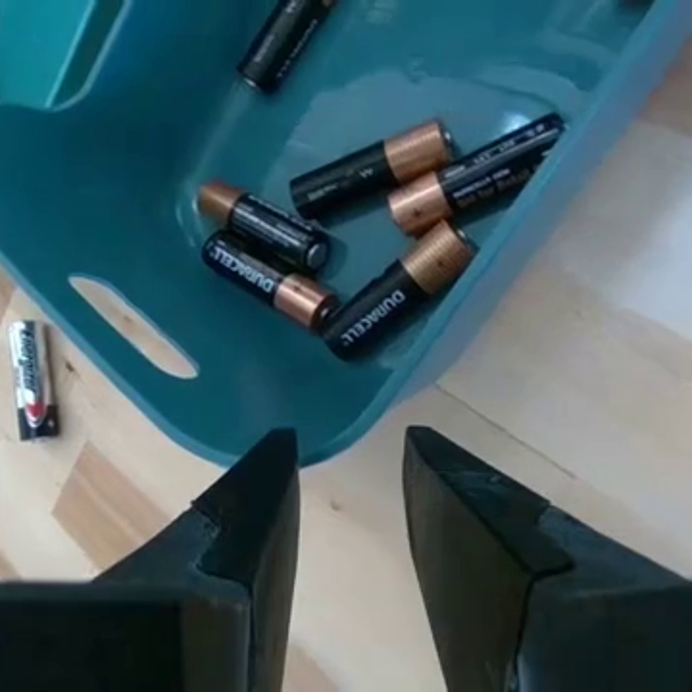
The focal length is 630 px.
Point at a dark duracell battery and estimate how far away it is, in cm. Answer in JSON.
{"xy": [491, 173], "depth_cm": 16.6}
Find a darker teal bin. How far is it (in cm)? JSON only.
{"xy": [83, 173], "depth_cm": 19.6}
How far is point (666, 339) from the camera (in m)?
0.15
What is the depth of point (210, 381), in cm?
16.6
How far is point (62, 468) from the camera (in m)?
0.26
